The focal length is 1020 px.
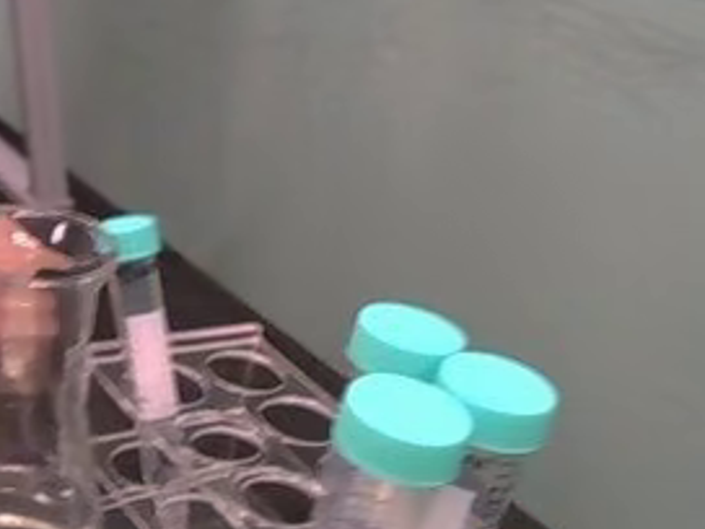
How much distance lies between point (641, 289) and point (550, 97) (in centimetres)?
17.6

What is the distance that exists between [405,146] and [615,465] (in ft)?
1.153

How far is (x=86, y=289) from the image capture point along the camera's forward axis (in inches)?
9.10

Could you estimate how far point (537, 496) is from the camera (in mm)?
929

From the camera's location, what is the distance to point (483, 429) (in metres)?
0.279

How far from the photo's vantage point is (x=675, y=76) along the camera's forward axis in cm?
78.7

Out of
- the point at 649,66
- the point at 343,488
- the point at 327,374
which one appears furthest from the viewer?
the point at 649,66

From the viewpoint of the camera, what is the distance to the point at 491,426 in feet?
0.915

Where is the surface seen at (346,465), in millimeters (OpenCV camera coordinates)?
(-2, 53, 270)

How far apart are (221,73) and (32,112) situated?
1.942 ft

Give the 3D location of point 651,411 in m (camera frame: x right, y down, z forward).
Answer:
(0.236, 0.116, 0.835)

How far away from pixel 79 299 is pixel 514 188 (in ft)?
2.334

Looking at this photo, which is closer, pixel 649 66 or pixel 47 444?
pixel 47 444

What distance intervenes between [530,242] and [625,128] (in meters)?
0.135

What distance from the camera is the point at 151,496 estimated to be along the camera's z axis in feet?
1.195

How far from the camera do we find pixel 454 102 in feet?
3.108

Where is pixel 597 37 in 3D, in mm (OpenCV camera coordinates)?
(194, -181, 831)

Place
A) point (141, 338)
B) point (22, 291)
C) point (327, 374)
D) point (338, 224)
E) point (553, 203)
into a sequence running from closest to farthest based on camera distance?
point (22, 291) < point (141, 338) < point (327, 374) < point (553, 203) < point (338, 224)

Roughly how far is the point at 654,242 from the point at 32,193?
0.472 meters

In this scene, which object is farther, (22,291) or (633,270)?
(633,270)

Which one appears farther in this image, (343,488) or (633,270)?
(633,270)

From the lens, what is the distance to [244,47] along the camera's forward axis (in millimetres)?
1165

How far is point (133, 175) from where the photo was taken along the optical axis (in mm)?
1381
